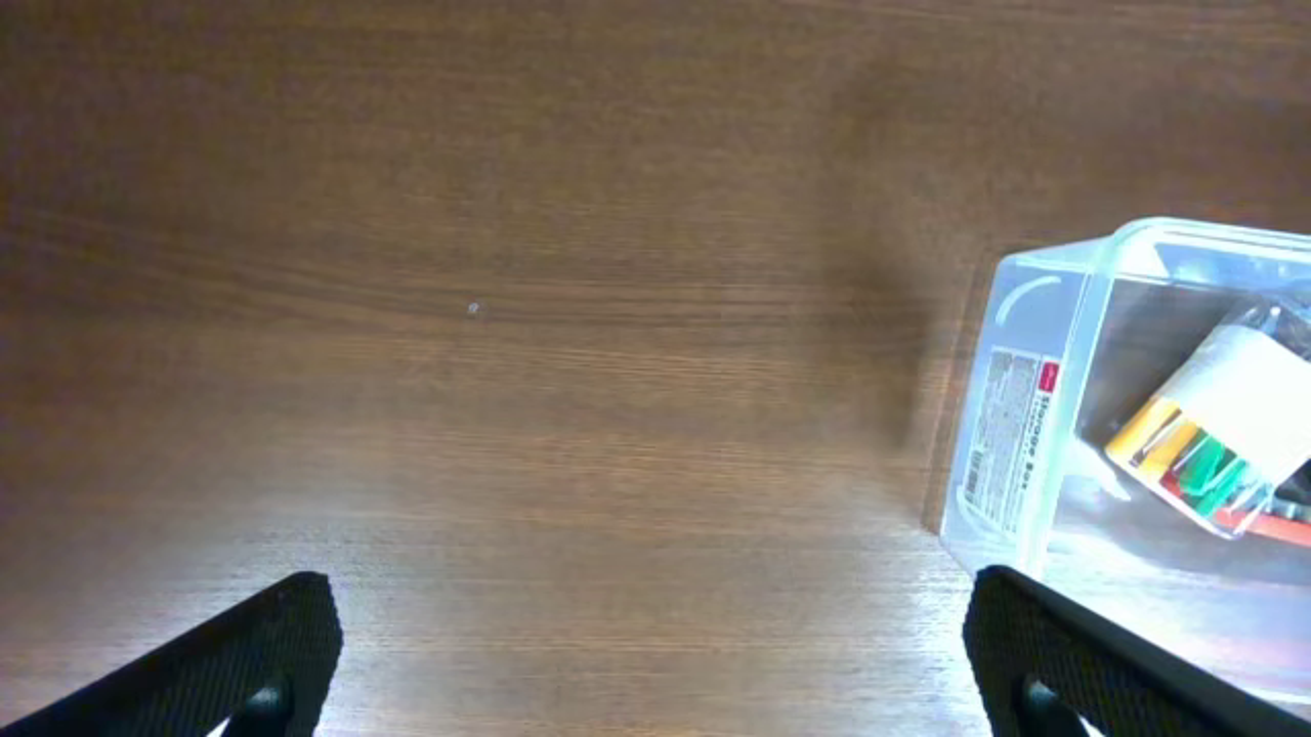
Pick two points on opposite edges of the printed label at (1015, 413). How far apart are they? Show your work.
Physical size ≈ 7.7 cm
Opposite edges: (991, 520), (1029, 355)
Size in pixels = √((1029 - 991)² + (520 - 355)²) = 169 px
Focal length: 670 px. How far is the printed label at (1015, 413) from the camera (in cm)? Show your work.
Distance from the camera = focal length · physical size / size in pixels = 670 · 7.7 / 169 = 30.5 cm
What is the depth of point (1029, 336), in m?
0.30
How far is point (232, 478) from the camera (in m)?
0.35
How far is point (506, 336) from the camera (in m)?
0.35
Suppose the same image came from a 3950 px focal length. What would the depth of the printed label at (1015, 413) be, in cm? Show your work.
Distance from the camera = focal length · physical size / size in pixels = 3950 · 7.7 / 169 = 180.0 cm
